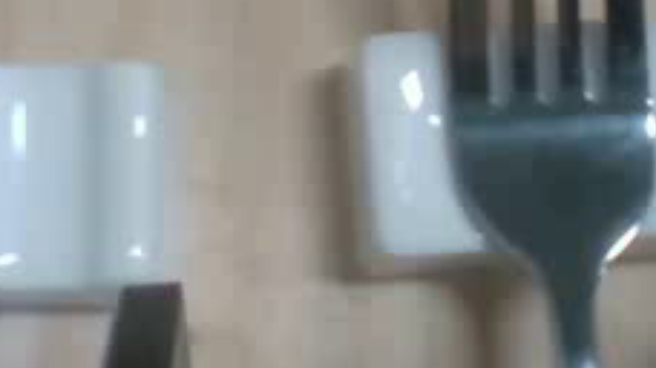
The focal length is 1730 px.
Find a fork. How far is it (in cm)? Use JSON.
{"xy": [553, 165], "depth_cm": 22.8}
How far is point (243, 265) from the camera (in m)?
0.245
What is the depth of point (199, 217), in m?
0.247
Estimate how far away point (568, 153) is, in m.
0.228
